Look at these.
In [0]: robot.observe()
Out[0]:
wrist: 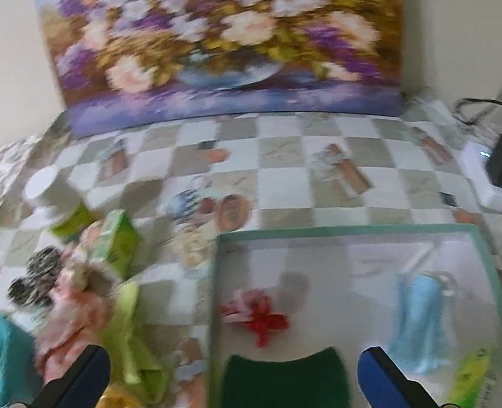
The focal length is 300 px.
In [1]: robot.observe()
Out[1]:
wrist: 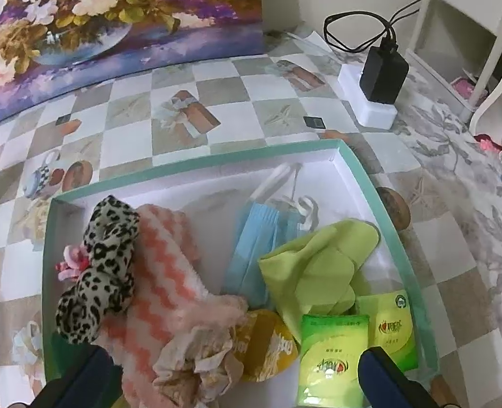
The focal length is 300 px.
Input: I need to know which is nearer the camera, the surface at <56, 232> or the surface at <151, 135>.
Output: the surface at <56, 232>
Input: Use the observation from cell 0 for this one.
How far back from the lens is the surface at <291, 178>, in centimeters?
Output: 36.9cm
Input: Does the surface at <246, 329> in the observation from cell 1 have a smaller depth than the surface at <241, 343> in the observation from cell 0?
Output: yes
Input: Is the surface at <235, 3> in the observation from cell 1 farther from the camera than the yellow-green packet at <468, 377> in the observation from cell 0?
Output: yes
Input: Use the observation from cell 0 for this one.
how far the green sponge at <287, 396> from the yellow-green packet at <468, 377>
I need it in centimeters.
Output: 16.4cm
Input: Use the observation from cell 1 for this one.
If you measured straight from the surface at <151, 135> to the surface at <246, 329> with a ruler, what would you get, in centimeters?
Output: 24.5cm
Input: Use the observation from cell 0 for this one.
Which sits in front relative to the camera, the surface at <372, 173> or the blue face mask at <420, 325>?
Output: the blue face mask at <420, 325>
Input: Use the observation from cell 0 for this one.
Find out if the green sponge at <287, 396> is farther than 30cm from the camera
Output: no
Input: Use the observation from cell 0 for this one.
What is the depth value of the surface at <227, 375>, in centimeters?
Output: 19.5cm
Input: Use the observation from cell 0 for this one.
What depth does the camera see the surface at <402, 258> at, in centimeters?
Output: 28.0cm
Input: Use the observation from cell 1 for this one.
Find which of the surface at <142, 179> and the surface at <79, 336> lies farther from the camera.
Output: the surface at <142, 179>
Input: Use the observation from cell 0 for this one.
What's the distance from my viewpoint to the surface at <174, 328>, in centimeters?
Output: 25.5cm
